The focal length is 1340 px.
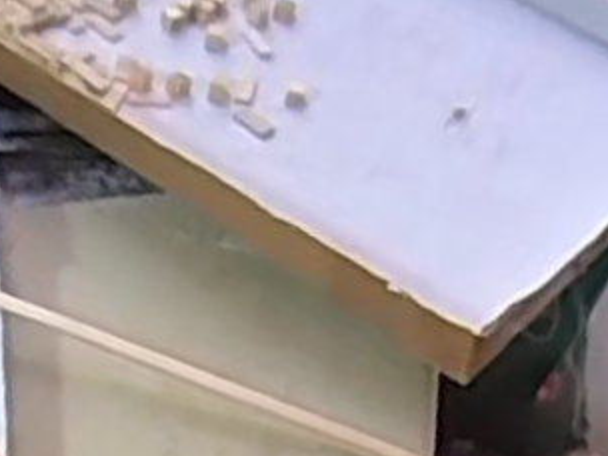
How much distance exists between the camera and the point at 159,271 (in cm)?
66.9

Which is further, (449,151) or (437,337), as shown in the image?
(449,151)

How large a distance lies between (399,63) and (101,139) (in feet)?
0.662

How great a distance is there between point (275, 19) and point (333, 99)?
73 mm

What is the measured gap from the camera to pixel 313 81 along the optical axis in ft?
2.517

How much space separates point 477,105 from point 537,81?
45 millimetres

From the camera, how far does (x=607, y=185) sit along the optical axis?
2.431 ft

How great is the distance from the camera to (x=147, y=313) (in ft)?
2.104

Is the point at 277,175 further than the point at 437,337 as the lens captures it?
Yes

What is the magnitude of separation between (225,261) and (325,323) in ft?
0.220

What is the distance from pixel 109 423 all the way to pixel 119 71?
9.05 inches

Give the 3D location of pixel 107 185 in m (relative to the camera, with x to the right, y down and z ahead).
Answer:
(-0.104, -0.023, 0.705)

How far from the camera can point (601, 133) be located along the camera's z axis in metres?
0.774

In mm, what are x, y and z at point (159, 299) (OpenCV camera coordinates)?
(-71, 35, 653)

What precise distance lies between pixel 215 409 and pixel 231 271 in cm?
9.5

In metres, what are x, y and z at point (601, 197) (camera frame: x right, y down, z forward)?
(0.157, -0.016, 0.736)

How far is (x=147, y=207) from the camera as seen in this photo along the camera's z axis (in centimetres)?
69.9

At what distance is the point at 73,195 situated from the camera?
0.697 meters

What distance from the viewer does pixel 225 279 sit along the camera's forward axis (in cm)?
67.2

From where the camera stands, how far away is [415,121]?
758 mm
